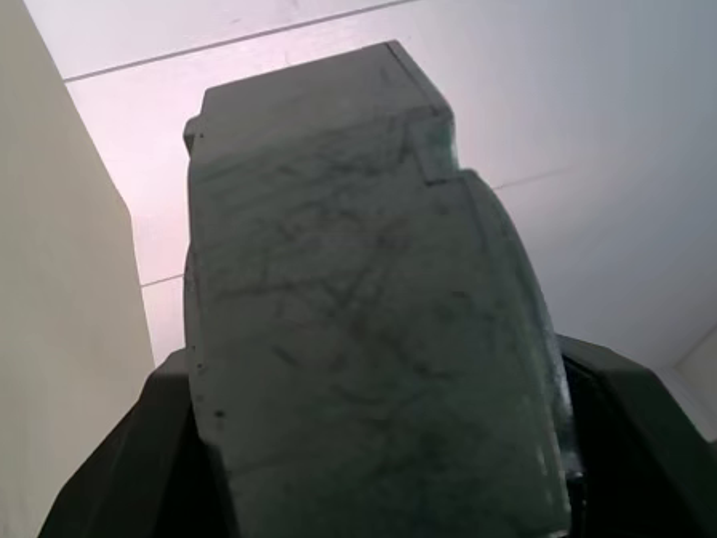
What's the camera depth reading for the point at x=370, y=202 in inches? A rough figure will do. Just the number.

3

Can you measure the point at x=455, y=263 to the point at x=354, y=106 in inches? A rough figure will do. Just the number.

1

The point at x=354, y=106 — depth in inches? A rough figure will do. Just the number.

3

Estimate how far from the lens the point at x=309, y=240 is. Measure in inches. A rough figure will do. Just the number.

3

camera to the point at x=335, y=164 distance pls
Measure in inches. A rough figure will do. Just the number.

3

